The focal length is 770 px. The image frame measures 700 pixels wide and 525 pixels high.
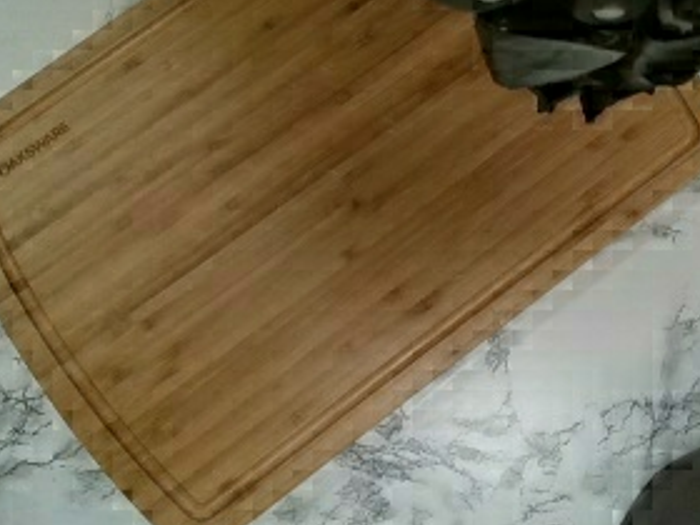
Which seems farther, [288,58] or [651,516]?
[288,58]

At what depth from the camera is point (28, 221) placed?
47.9cm

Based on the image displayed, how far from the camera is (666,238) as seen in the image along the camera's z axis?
17.58 inches

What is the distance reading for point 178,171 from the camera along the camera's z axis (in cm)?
47.2

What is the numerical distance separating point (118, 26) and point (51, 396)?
22.6 cm

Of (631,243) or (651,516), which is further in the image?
(631,243)

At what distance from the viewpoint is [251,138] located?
0.470 meters

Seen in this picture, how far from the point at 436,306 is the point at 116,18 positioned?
0.268 metres

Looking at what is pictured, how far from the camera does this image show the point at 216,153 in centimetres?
47.1

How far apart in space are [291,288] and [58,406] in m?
0.144

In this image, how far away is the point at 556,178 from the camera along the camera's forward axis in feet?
1.454

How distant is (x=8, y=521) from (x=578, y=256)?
35.4 cm

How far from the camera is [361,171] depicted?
0.458 metres

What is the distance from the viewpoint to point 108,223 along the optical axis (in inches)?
18.58

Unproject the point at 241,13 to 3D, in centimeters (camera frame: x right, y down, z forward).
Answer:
(-6.7, -15.4, 48.3)

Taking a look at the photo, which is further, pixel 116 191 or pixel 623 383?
pixel 116 191

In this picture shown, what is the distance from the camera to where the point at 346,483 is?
44.3 cm

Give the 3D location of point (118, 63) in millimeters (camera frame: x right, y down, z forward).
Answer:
(-140, -122, 488)

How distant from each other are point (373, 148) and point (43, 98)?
204 mm

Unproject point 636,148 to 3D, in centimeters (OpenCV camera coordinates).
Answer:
(16.9, -6.7, 44.0)

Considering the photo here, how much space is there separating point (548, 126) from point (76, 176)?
283 mm
